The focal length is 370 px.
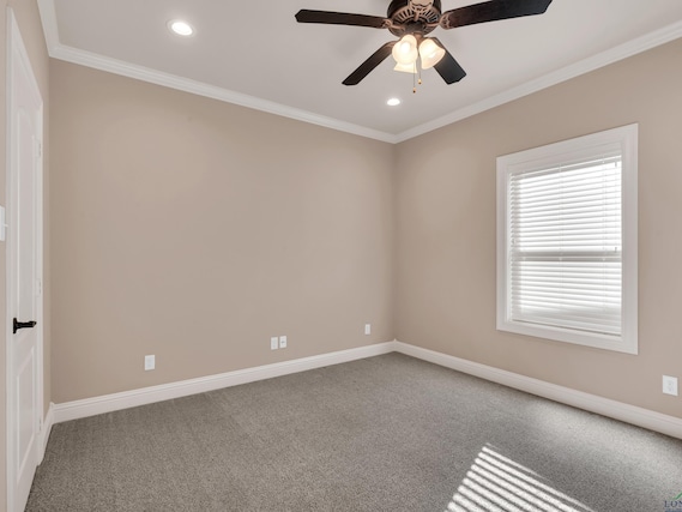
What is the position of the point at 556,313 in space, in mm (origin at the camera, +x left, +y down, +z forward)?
(-1929, 514, 3306)

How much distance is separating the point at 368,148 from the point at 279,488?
12.7 ft

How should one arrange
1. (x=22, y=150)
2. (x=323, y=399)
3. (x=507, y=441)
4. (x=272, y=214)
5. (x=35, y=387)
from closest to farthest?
(x=22, y=150) → (x=35, y=387) → (x=507, y=441) → (x=323, y=399) → (x=272, y=214)

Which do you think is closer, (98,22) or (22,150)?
(22,150)

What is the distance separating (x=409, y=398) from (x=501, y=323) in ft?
4.02

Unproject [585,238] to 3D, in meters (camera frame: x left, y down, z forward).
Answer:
(-2.06, -0.15, 3.12)

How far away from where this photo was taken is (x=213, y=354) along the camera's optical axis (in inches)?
139

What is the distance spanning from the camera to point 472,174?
3978mm

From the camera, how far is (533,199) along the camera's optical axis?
349 cm

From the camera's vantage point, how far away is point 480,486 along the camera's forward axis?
2.09m

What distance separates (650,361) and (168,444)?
3527mm

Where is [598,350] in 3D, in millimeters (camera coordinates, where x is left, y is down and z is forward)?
(-2108, 775, 3029)

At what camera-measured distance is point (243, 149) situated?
372cm

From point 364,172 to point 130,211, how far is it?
108 inches

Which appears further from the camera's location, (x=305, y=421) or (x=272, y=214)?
(x=272, y=214)

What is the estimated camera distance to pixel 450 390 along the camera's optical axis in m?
3.55

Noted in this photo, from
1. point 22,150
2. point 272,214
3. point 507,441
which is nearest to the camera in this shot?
point 22,150

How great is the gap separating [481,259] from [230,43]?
121 inches

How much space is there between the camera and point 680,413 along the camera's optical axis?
2.62m

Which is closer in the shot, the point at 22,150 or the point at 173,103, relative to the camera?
the point at 22,150

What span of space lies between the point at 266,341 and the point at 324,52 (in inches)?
109

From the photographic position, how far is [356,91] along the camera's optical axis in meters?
3.62

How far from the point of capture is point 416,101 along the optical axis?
3830 mm
